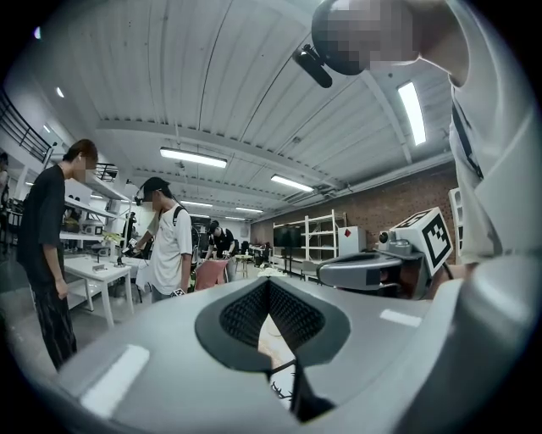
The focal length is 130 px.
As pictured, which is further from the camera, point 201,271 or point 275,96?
point 201,271

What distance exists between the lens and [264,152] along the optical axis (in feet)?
7.728

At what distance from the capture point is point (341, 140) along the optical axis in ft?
6.417

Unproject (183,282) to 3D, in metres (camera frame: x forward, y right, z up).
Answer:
(0.738, -0.598, -0.486)

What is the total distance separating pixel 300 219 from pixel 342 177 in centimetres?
243.9

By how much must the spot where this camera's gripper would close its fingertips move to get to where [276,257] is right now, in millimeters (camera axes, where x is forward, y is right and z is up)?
(5087, 358, -1770)

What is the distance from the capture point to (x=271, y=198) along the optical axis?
191.07 inches

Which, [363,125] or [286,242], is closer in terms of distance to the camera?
[363,125]

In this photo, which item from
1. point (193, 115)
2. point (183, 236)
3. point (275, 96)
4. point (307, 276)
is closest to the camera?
point (183, 236)

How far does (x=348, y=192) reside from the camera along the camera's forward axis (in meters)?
3.324

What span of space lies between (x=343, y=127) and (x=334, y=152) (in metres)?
0.671

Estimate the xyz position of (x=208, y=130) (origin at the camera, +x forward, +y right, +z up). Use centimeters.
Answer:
(185.2, -102.1, 144.4)

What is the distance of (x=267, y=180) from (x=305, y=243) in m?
2.587

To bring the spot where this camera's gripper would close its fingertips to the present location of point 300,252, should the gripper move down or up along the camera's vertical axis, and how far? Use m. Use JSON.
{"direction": "down", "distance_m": 1.383}

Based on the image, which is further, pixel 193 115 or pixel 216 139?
pixel 216 139

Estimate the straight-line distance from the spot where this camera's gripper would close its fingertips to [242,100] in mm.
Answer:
2061

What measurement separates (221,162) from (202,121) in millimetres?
776

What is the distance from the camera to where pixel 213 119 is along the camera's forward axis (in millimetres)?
1647

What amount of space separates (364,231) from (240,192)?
395.0cm

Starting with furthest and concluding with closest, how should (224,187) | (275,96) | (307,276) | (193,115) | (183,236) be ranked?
(224,187) > (307,276) > (193,115) > (275,96) > (183,236)

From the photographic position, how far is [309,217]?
4794 mm

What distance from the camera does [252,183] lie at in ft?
13.121

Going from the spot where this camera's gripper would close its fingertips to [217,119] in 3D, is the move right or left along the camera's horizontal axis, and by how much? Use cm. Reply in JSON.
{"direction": "left", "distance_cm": 80.4}

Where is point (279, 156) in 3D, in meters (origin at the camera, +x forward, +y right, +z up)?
(2.529, 0.254, 1.220)

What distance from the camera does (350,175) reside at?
3.090 m

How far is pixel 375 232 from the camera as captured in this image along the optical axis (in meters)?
2.702

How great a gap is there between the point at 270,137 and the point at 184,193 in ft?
14.763
